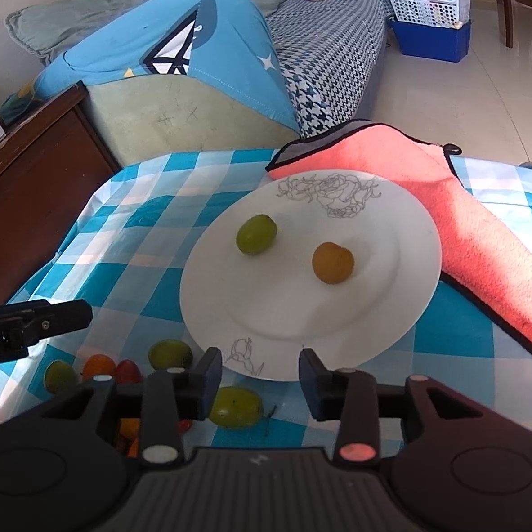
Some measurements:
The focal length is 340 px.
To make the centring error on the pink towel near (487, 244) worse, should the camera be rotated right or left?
Left

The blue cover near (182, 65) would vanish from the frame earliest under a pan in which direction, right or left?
Right

